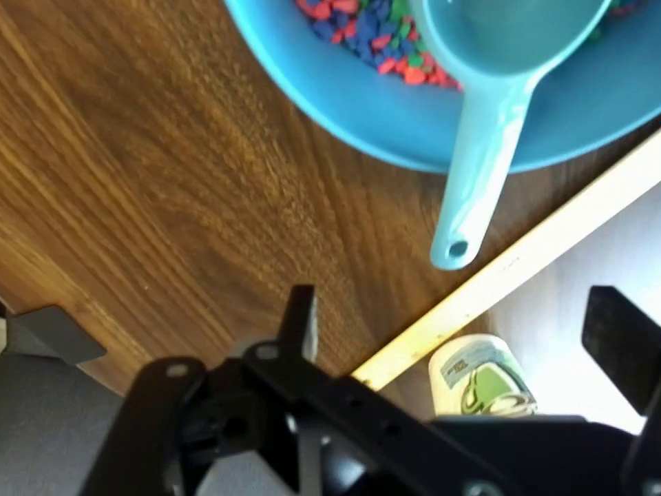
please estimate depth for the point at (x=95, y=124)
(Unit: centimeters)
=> Approximately 22.9 centimeters
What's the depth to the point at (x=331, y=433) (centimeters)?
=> Approximately 8.8 centimeters
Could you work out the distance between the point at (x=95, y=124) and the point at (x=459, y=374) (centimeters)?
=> Approximately 25.6 centimeters
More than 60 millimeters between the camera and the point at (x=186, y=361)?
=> Yes
